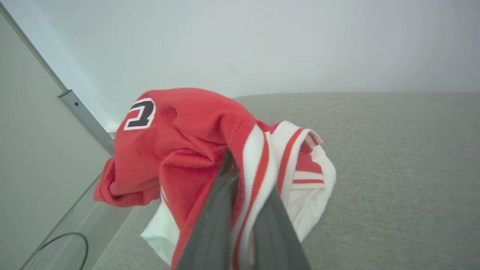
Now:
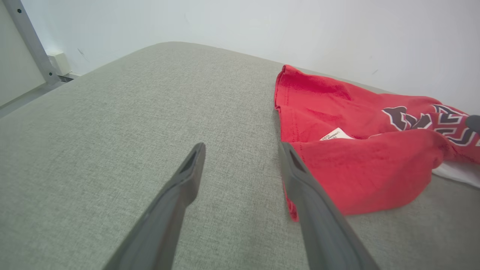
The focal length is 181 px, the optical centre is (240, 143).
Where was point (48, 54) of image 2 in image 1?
[108, 131]
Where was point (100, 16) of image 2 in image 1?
[143, 89]
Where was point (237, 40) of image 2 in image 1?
[293, 78]
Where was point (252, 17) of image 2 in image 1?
[310, 46]
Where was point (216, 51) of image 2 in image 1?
[286, 114]
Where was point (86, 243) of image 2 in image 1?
out of view
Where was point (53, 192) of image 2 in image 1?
out of view
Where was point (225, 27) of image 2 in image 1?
[277, 66]
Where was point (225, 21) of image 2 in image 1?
[275, 61]
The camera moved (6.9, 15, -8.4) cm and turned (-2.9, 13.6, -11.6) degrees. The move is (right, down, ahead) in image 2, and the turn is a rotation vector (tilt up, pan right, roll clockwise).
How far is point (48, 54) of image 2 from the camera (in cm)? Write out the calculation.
Same point in image 1: (108, 131)
Lens distortion: too large to triangulate
Depth ≈ 66.5 cm
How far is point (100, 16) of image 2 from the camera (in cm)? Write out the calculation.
Same point in image 1: (143, 89)
Lens distortion: too large to triangulate
Depth ≈ 58.8 cm
